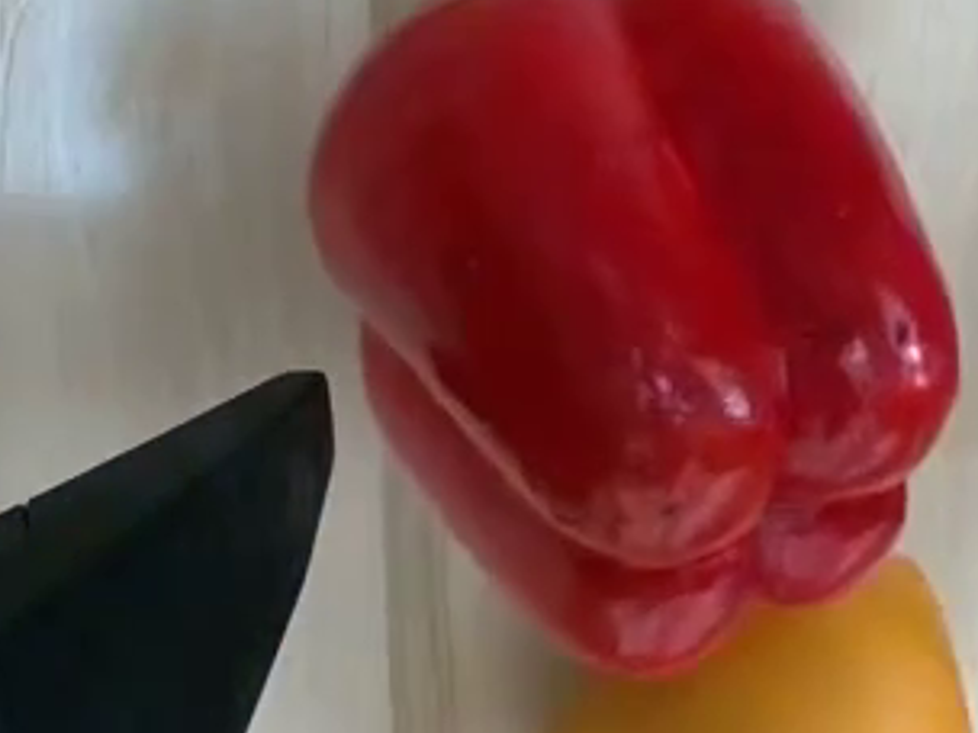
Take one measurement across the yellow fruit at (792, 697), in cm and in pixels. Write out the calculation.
Actual span ≈ 5.7 cm
Opposite edges: (567, 697), (963, 697)
Apparent span = 963 − 567 = 396 px
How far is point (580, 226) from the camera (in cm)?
9.7
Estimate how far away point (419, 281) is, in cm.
10.4
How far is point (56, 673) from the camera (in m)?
0.064
